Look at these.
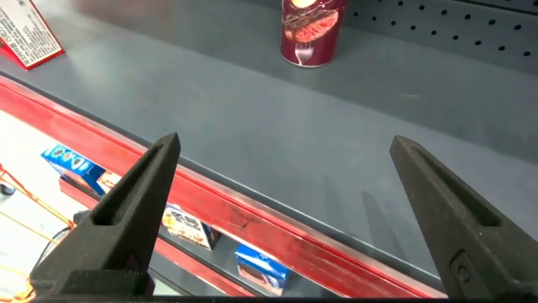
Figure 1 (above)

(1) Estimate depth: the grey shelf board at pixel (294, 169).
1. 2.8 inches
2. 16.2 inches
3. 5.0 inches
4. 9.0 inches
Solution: 4
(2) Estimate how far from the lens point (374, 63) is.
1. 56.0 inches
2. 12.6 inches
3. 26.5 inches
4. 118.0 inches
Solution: 2
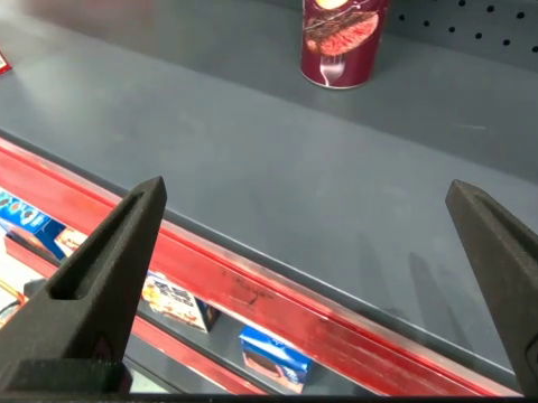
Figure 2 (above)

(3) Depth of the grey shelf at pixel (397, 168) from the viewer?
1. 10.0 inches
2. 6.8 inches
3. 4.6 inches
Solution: 1
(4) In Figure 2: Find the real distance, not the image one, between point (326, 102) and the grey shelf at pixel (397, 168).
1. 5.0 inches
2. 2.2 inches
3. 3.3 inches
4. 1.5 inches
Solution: 3
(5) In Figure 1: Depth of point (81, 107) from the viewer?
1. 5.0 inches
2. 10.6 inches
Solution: 2
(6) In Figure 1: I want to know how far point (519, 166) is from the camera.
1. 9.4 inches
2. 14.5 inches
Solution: 1
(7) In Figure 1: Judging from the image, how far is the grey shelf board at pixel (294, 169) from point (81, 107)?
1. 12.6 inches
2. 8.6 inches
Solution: 2
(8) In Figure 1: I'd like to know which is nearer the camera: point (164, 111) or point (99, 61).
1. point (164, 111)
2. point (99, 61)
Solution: 1
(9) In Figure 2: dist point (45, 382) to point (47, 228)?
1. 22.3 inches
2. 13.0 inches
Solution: 1
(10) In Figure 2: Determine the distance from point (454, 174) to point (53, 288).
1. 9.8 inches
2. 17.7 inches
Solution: 1
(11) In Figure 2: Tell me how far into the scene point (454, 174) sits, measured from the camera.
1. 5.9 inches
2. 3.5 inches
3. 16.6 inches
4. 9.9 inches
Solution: 4
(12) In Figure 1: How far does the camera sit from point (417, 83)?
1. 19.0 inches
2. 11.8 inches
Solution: 2
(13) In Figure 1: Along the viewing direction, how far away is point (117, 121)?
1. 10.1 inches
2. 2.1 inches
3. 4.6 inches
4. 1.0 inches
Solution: 1
